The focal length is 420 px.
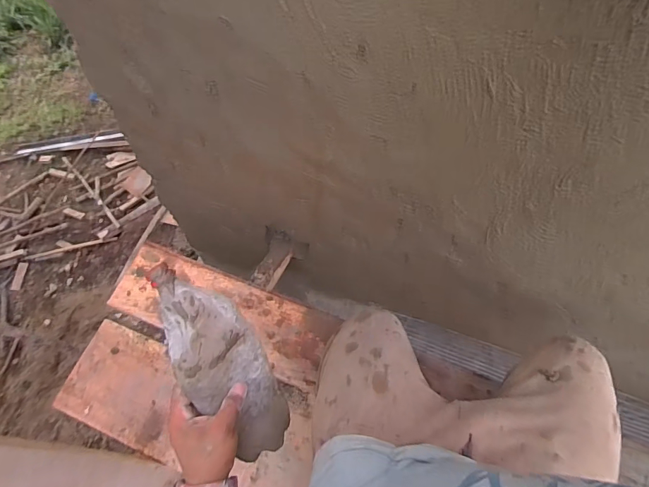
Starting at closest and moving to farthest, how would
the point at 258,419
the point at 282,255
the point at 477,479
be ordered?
the point at 477,479 < the point at 258,419 < the point at 282,255

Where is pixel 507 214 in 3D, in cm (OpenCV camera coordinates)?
(29.4, -4.7, 67.7)

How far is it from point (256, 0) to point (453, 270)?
63.8cm

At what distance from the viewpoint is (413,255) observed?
914mm

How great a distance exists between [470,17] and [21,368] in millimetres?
2698

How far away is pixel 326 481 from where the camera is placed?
0.57 m

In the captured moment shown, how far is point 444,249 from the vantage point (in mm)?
846

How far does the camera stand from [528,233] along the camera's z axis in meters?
0.70

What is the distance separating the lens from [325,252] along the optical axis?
1067 mm

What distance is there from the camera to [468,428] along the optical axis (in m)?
0.65

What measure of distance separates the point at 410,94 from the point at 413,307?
703mm

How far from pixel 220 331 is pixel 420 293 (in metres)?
0.65

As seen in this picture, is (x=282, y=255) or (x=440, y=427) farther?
(x=282, y=255)

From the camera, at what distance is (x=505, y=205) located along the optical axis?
66.1 centimetres

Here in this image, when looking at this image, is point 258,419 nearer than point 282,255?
Yes

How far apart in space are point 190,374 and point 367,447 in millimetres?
277

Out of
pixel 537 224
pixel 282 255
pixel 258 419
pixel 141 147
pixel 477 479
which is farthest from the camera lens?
pixel 282 255

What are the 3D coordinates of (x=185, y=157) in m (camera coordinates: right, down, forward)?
(-0.298, -0.184, 0.908)

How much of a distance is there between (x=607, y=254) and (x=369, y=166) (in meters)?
0.40

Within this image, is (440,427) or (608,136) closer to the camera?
(608,136)

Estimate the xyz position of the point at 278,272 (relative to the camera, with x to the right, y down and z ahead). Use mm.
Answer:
(-120, 77, 1111)

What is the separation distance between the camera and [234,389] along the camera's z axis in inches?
20.56

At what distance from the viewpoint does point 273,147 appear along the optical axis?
765mm
